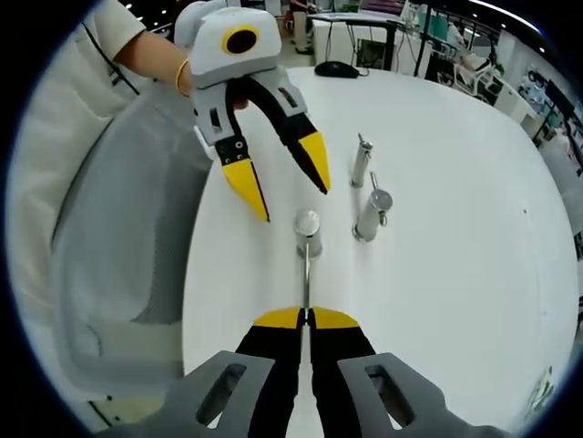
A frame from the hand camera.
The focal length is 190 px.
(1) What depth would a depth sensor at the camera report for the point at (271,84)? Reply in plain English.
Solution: That's 13.3 centimetres.
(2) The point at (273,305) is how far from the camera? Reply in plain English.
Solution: Maybe 17.2 centimetres.
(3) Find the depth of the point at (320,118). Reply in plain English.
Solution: I'd estimate 28.7 centimetres.
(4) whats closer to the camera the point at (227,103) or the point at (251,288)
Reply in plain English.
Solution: the point at (227,103)
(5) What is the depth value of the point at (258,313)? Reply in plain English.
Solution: 16.9 centimetres.
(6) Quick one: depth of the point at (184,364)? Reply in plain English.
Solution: It's 14.3 centimetres away.
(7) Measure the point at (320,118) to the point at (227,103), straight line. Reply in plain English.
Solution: Straight line: 20.1 centimetres.
